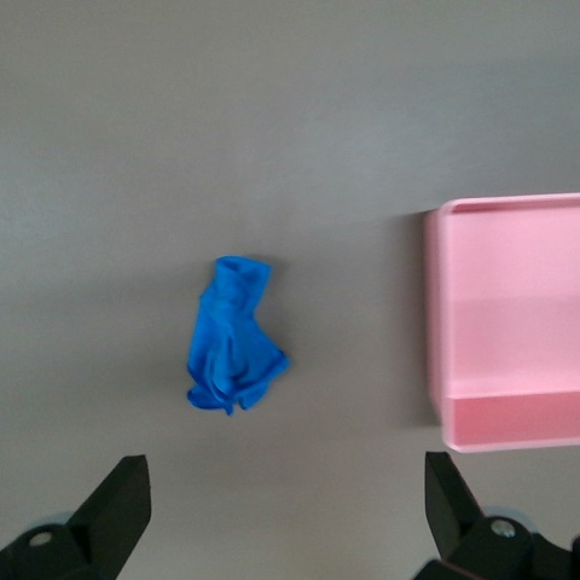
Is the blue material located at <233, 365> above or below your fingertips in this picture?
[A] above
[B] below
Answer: [A]
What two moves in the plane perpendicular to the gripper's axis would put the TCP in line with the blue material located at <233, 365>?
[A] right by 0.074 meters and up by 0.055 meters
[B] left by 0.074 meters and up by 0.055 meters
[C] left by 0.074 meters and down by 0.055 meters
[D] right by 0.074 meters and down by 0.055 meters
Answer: [C]
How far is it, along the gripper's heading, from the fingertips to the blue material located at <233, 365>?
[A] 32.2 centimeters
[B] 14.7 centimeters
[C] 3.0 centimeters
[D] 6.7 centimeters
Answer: [A]
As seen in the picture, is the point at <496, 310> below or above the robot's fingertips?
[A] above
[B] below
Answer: [A]
